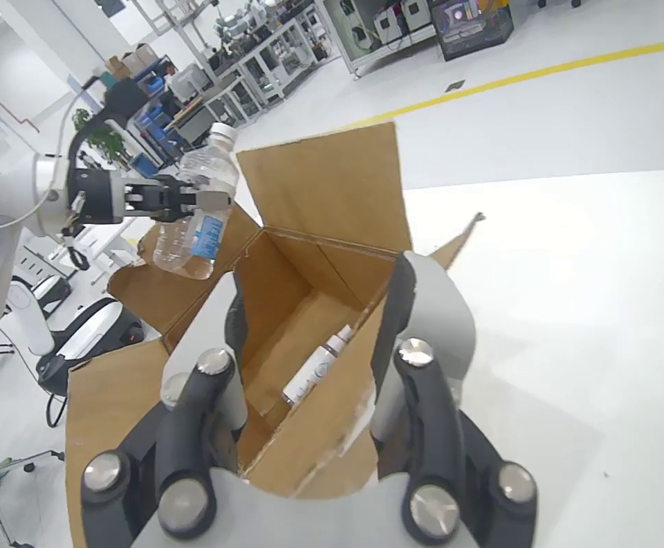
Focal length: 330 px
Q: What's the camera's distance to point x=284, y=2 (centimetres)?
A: 473.9
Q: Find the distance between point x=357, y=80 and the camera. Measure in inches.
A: 143.5
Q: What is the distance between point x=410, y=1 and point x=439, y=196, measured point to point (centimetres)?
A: 323.0
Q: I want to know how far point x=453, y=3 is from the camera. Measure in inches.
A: 94.5
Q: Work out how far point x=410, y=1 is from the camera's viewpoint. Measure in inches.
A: 113.4
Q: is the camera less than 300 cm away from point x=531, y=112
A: yes
